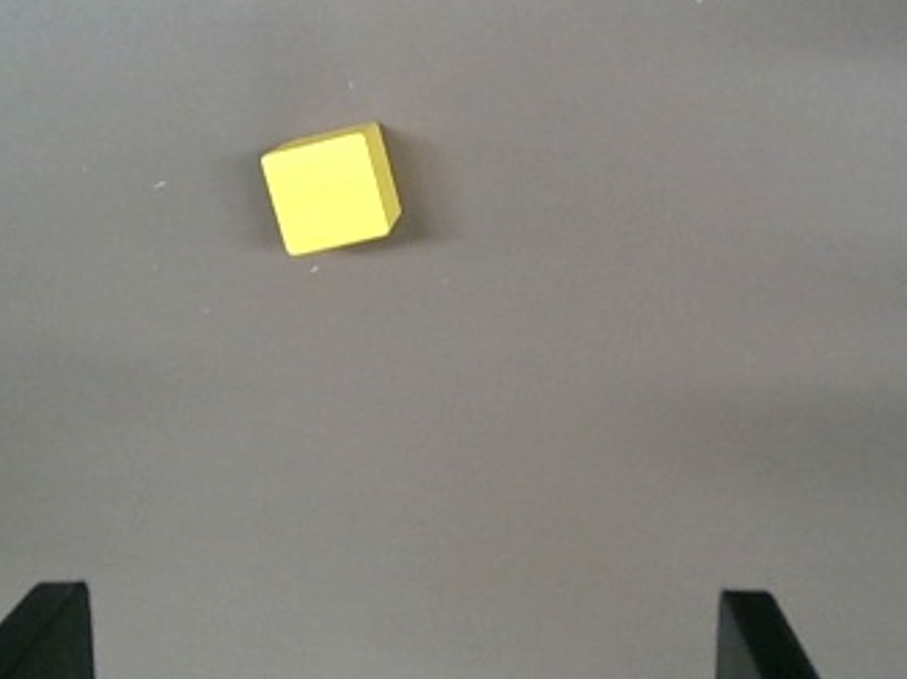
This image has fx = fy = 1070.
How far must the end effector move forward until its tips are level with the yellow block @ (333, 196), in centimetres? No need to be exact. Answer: 34 centimetres
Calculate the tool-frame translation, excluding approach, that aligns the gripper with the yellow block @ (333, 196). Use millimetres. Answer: 56 millimetres to the left, 37 millimetres up
